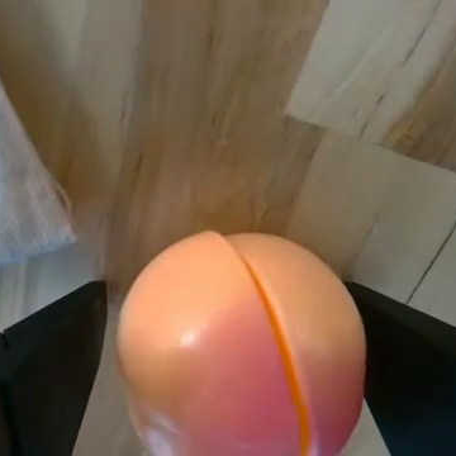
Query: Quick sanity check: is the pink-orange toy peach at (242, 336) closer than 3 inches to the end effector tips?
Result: yep
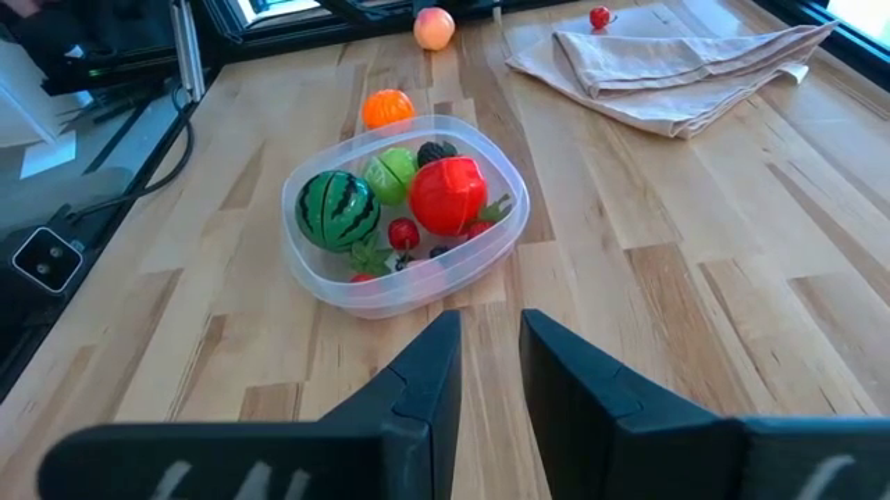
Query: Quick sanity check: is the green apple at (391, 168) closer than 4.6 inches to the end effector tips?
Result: nope
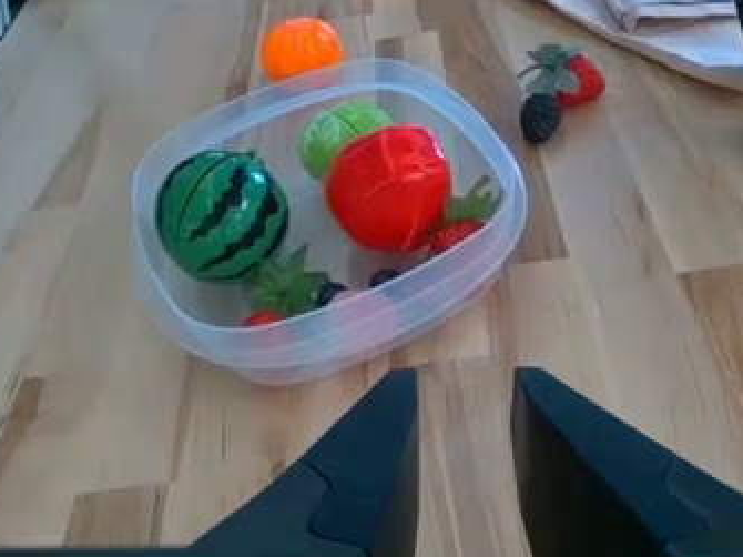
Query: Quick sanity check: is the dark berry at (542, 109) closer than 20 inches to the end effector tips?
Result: yep
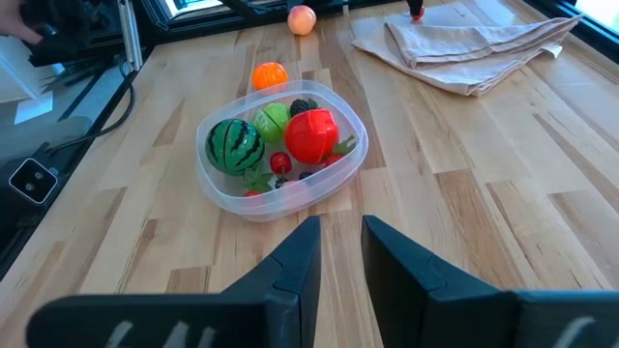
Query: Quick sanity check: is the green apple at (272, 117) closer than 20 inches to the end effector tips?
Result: yep
